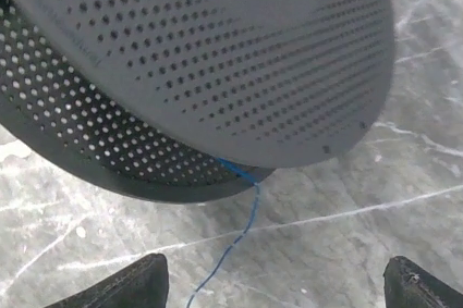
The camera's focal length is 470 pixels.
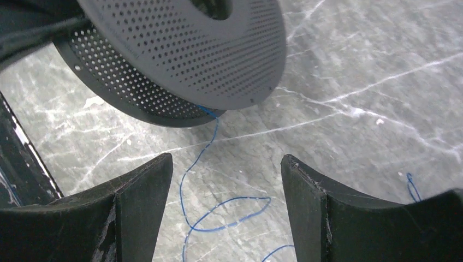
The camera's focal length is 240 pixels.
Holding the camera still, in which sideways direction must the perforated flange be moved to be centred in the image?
Right.
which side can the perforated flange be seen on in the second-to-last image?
Left.
